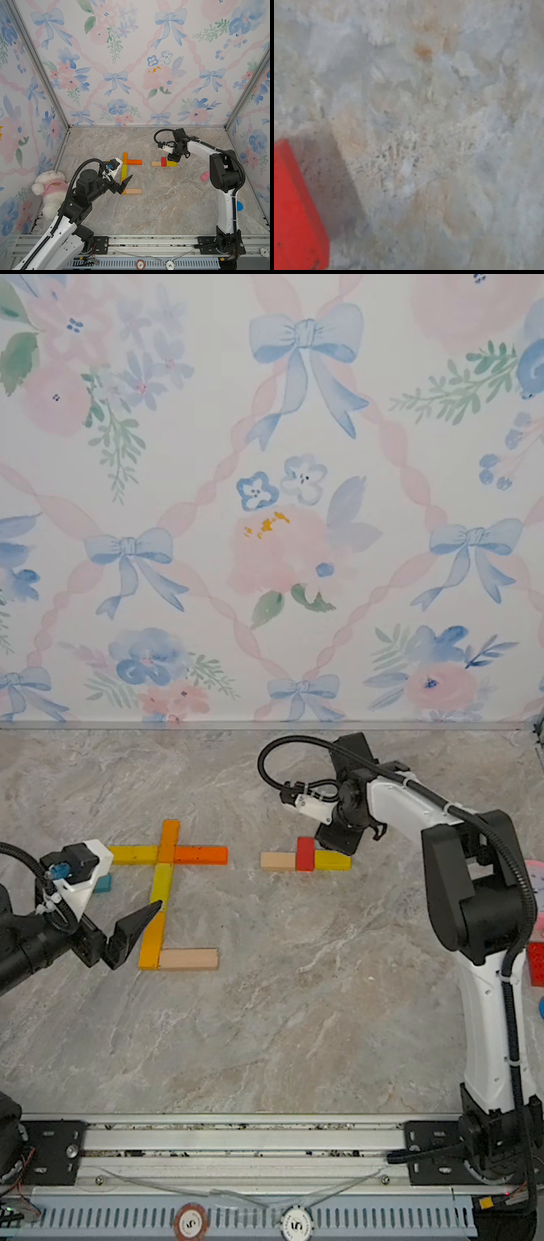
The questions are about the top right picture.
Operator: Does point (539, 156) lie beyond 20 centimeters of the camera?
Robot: no
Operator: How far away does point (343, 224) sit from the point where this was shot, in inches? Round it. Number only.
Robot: 4
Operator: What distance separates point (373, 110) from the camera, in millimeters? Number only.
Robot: 94
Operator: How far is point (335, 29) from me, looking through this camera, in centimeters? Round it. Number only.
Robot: 9
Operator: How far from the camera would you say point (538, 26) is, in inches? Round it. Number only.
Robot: 4
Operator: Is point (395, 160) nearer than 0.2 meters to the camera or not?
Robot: yes
